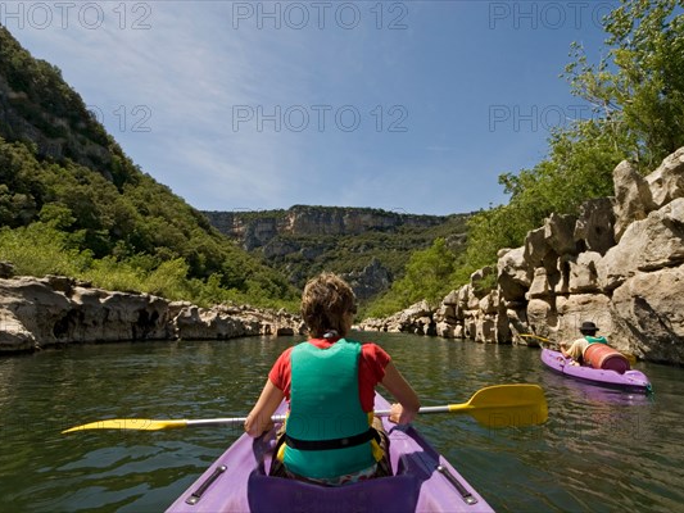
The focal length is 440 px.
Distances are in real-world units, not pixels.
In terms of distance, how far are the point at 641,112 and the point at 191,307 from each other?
92.3ft

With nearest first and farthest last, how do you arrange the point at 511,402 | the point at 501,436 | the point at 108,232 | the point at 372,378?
1. the point at 372,378
2. the point at 511,402
3. the point at 501,436
4. the point at 108,232

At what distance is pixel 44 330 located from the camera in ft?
60.3

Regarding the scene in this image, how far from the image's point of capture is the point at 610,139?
25.2m

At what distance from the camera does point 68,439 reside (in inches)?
230

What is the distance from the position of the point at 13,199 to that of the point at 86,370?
133 ft

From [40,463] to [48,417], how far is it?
2.43 meters

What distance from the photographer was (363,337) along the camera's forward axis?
3861 cm

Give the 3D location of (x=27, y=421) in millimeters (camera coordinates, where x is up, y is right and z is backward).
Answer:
(-2444, -4647, -6641)

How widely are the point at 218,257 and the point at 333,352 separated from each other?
3161 inches

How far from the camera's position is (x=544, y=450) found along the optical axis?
206 inches

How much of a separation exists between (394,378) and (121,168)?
87.7m

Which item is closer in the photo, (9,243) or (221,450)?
(221,450)

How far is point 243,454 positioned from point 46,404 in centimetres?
628

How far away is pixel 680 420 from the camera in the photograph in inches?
257

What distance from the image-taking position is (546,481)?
14.0 ft

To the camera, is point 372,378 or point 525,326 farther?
point 525,326

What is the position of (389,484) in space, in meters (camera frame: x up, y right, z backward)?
(-1.35, 0.28, -2.57)

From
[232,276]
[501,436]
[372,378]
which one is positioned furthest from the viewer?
[232,276]

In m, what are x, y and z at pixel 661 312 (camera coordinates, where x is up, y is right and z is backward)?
(-1.64, 9.35, -12.41)

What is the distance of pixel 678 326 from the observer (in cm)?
1193

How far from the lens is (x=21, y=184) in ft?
154

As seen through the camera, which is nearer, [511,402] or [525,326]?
[511,402]
